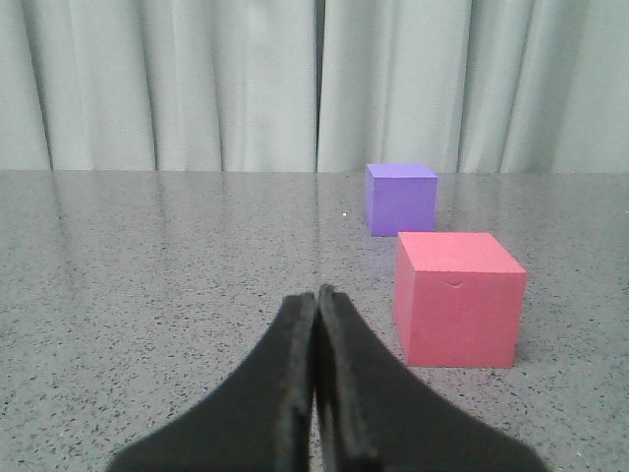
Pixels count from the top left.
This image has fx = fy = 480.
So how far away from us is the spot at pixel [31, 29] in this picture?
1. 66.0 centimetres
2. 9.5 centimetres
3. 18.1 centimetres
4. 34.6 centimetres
1

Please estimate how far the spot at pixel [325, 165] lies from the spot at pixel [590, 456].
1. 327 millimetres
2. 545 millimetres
2

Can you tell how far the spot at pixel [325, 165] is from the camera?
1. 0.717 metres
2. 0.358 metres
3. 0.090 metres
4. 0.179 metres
1

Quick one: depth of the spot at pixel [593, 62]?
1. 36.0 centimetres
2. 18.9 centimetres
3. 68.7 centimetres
3

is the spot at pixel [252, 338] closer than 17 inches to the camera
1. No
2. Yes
2

